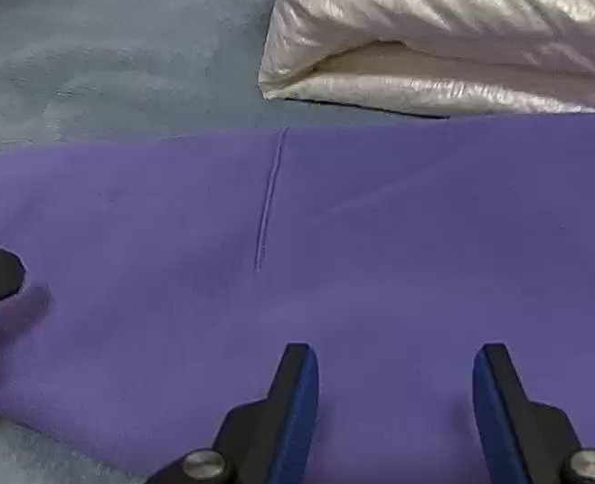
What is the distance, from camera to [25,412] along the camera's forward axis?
0.19 metres

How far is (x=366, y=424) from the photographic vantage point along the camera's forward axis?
16.3cm

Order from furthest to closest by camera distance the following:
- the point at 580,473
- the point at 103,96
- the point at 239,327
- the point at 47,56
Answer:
1. the point at 47,56
2. the point at 103,96
3. the point at 239,327
4. the point at 580,473

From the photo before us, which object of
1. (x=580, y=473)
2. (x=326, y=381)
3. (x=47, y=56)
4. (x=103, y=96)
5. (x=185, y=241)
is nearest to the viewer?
(x=580, y=473)

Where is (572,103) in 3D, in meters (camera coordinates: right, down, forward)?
(0.122, -0.062, 0.220)

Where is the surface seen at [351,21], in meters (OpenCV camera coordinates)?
(0.022, -0.101, 0.238)

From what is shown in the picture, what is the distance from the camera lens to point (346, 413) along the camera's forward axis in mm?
168

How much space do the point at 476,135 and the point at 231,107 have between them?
0.13 metres

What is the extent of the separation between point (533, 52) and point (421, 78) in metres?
0.06

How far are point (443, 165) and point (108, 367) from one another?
0.16m

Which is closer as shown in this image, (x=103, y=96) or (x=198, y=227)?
(x=198, y=227)

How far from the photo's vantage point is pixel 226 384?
0.19 meters

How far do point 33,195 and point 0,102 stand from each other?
0.13 m

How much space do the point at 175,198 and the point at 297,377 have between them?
0.15 m

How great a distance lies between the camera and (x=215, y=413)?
18.0 cm

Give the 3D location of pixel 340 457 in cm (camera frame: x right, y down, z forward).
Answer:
(1.1, 6.4, 15.7)

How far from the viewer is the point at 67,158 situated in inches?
10.81

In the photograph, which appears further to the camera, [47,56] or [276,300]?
[47,56]

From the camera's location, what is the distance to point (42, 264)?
9.30 inches

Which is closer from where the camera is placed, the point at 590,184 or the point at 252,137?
the point at 590,184

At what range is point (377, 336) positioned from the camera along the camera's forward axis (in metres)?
0.19

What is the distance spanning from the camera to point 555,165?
20.7cm

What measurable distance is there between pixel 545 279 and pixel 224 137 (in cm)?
15.7
